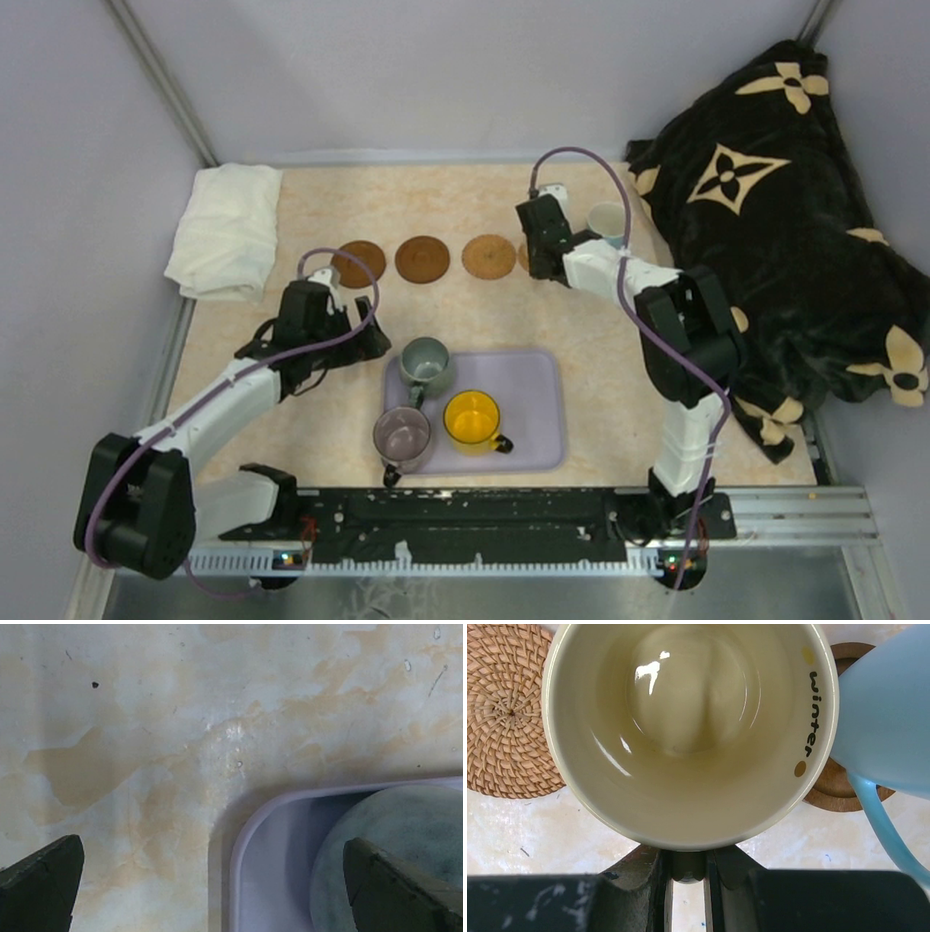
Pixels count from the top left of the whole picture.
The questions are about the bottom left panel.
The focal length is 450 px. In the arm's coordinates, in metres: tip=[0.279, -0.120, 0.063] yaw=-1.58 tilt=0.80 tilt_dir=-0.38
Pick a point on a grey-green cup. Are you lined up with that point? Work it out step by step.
Grey-green cup: at (435, 860)
Going straight down, the gripper lands at: (173, 820)
Error right in the picture ≈ 0.074 m
Error up in the picture ≈ -0.006 m
Picture right, in the arm's axes = (cos(yaw), sin(yaw)) = (cos(-1.58), sin(-1.58)) = (-0.009, -1.000)
Picture up, in the arm's axes = (-sin(yaw), cos(yaw)) = (1.000, -0.009)
Move = error right × picture right + error up × picture up = 0.074 × (-0.009, -1.000) + (-0.006) × (1.000, -0.009) = (-0.007, -0.074) m
Target = tip + move = (0.279, -0.120) + (-0.007, -0.074) = (0.272, -0.194) m
Length of the move = √((-0.007)² + (-0.074)²) = 0.074 m
Lined up (within 0.02 m)? 0.074 ≥ 0.02, so no
